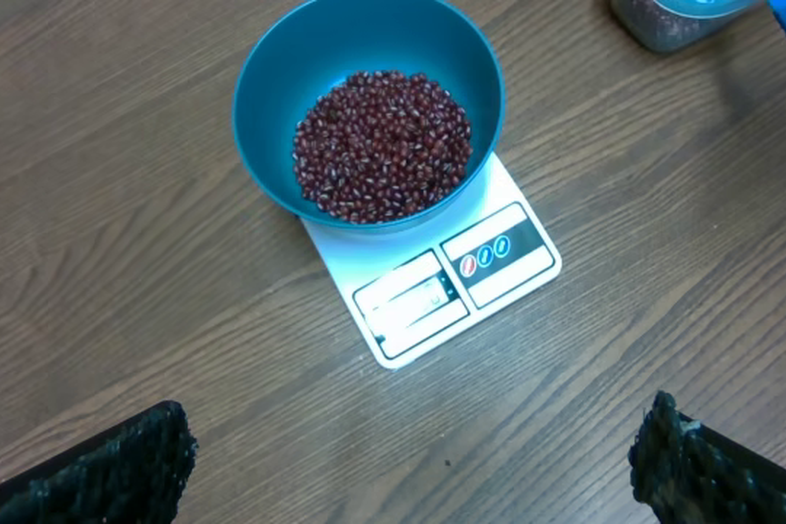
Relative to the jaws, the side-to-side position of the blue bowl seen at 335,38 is six centimetres to the left.
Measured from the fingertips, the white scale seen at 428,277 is twenty-five centimetres away.
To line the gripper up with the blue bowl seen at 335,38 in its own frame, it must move seven centimetres up.
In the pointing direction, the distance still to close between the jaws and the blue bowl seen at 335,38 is thirty centimetres.
